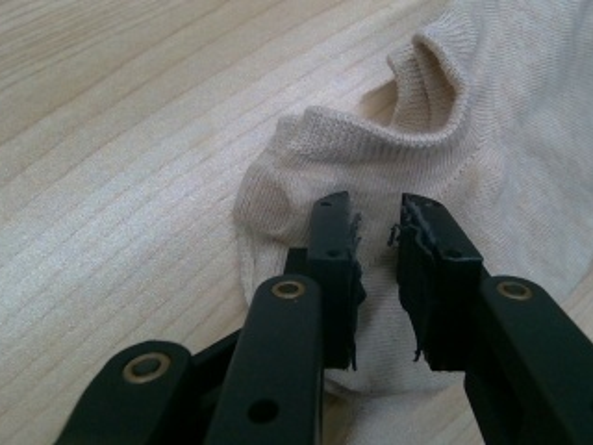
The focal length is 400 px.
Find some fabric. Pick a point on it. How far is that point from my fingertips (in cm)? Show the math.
Where the fingertips would meet: pixel (372, 245), depth ≈ 11.2 cm
Fabric: pixel (562, 95), depth ≈ 12.8 cm
Ahead = object depth − fingertip depth = 12.8 − 11.2 = 1.6 cm
Right of the fingertips ≈ 6.3 cm
Down from the fingertips ≈ -4.7 cm
Total distance = √(ahead² + right² + down²) = √(1.6² + 6.3² + (-4.7)²) = 8.0 cm
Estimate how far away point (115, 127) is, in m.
0.11
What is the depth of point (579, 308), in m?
0.12
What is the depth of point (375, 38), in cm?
13.1
